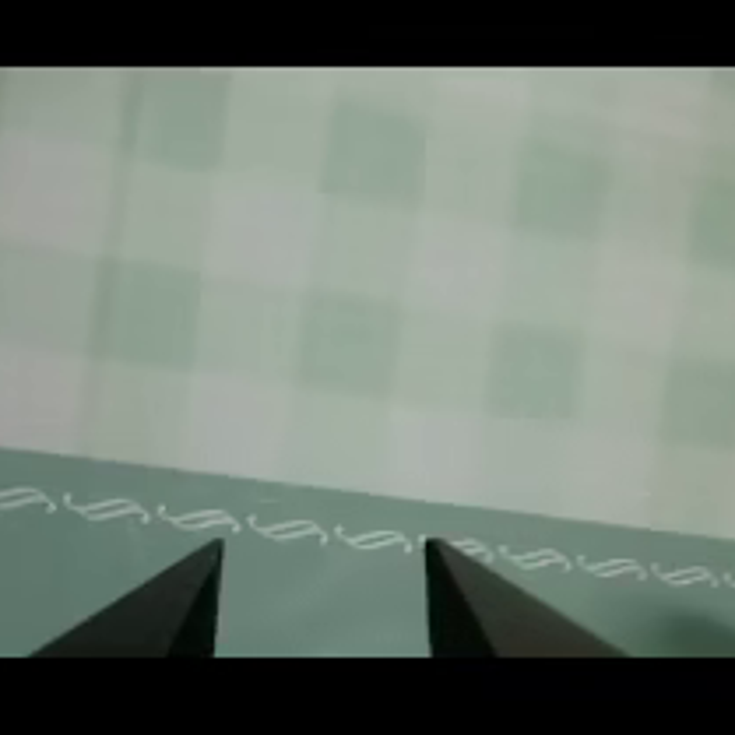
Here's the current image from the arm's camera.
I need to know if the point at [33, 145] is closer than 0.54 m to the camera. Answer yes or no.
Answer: yes
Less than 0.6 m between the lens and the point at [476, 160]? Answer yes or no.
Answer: yes
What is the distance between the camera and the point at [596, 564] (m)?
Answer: 0.366 m
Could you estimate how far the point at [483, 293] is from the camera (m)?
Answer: 0.354 m
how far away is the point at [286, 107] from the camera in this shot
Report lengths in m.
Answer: 0.334 m
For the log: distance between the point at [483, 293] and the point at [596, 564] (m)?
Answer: 0.132 m
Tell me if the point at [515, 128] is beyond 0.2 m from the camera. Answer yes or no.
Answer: yes
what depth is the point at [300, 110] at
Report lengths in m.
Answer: 0.335 m
